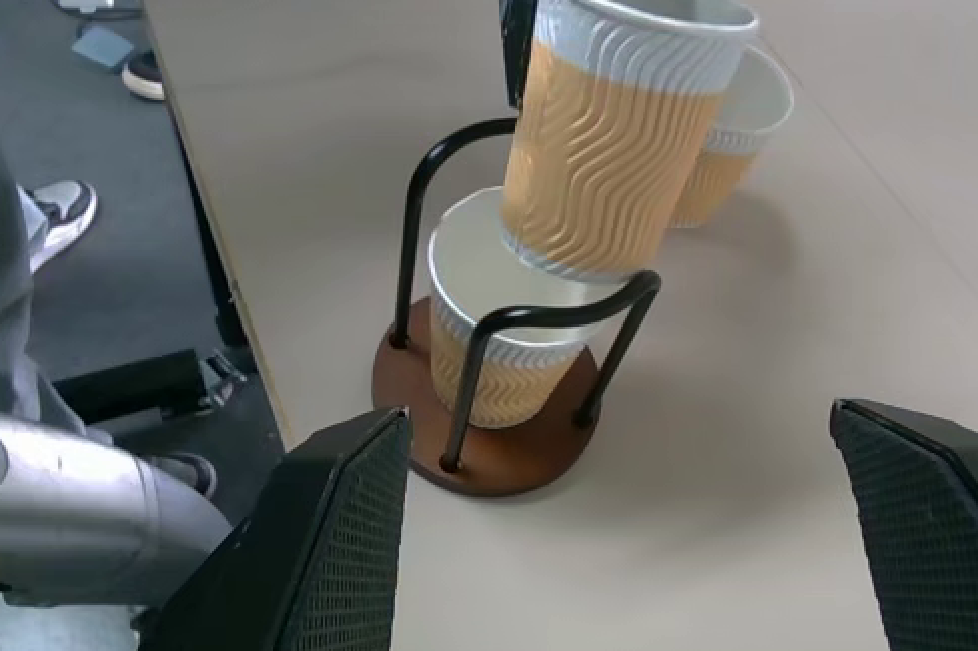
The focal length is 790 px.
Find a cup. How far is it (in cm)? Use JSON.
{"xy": [634, 65], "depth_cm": 20.3}
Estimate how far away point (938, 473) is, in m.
0.078
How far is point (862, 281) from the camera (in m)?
0.448
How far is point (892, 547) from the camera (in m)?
0.089
